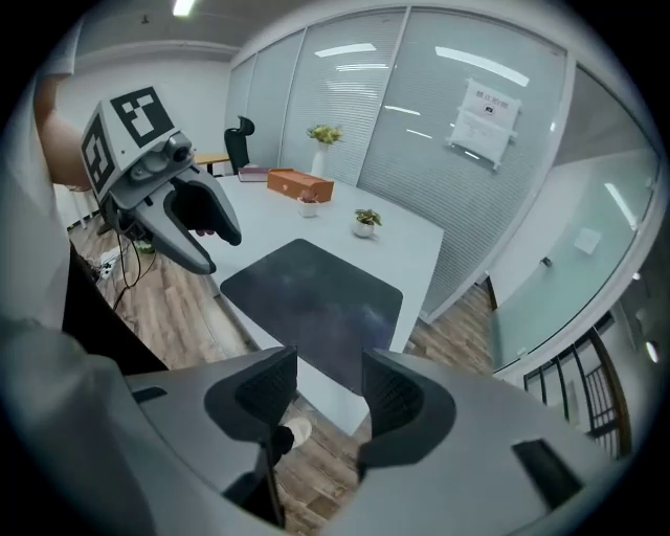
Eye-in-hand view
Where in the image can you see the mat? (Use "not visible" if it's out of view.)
x=315, y=294
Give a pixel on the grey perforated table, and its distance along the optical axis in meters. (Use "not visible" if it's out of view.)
not visible
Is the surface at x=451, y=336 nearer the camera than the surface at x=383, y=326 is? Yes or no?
no
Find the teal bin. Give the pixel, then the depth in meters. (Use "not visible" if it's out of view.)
not visible
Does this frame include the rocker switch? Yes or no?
no
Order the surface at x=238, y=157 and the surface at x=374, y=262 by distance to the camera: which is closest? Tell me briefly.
The surface at x=374, y=262, it seems.
